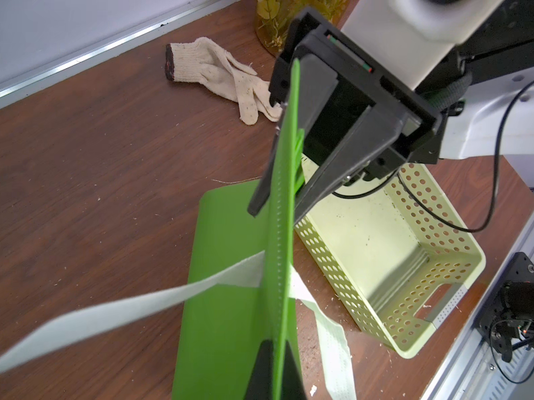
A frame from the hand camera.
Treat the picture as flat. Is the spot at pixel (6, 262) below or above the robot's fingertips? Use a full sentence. The spot at pixel (6, 262) appears above the robot's fingertips in the picture.
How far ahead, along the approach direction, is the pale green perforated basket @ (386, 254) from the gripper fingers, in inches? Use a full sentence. Counting only the direction the gripper points, the pale green perforated basket @ (386, 254) is ahead of the jaw tips by 10.3in.
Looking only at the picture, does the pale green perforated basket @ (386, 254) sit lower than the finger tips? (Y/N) N.
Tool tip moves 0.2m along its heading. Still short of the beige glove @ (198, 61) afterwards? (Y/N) Y
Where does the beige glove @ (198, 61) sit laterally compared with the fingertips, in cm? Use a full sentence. Seen from the wrist camera, the beige glove @ (198, 61) is offset from the fingertips by 11.7cm to the left.
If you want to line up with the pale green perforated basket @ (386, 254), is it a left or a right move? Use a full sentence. The side of the gripper that the pale green perforated basket @ (386, 254) is on is the right.
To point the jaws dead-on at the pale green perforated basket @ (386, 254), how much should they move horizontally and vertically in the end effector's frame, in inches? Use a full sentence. In the gripper frame, pointing the fingers straight at the pale green perforated basket @ (386, 254) calls for a shift of 8.3in to the right and 5.9in down.
